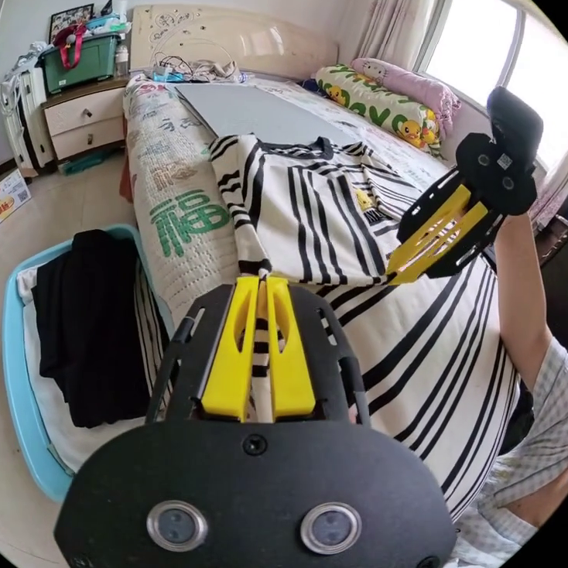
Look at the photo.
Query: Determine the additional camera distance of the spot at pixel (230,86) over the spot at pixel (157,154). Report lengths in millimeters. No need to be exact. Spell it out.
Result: five hundred ninety-one millimetres
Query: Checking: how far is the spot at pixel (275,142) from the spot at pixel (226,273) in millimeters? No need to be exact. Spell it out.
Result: four hundred fifteen millimetres
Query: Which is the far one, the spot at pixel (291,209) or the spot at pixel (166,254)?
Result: the spot at pixel (291,209)
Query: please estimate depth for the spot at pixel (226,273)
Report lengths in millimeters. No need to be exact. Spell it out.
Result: two hundred forty-five millimetres
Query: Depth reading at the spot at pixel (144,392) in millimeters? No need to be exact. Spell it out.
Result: three hundred forty-seven millimetres
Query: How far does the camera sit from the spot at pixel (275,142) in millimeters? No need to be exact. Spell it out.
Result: four hundred seventy-three millimetres
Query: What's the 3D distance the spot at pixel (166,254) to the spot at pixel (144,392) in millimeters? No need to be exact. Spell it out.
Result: three hundred one millimetres
